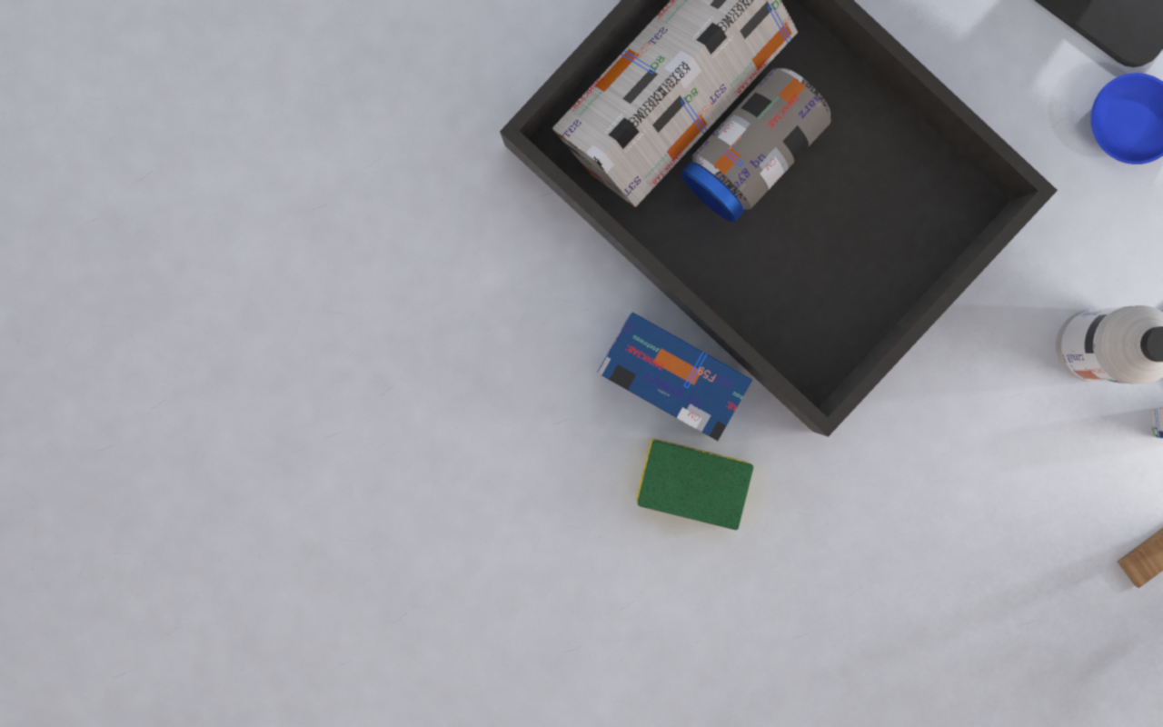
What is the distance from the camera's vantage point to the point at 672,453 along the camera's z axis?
45.21 inches

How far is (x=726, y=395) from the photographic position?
1.11 meters

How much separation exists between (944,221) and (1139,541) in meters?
0.36

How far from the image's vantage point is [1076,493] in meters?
1.18

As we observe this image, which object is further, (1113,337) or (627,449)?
(627,449)

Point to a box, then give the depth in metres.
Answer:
(671, 88), 1.080 metres

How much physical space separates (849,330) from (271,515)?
0.58 metres

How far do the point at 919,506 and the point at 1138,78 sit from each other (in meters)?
0.45

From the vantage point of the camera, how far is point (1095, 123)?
1.17 metres

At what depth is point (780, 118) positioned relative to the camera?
1106mm

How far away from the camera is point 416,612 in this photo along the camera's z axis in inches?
46.63

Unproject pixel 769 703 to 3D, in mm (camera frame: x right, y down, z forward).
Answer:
(179, 324, 1185)

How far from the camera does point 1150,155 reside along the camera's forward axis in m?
1.17

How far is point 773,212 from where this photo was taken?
1179 mm

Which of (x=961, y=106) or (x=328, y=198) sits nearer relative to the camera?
(x=961, y=106)

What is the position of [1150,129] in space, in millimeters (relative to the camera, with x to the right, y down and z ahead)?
(539, -222, 1177)

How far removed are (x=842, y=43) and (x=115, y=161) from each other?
0.70 m
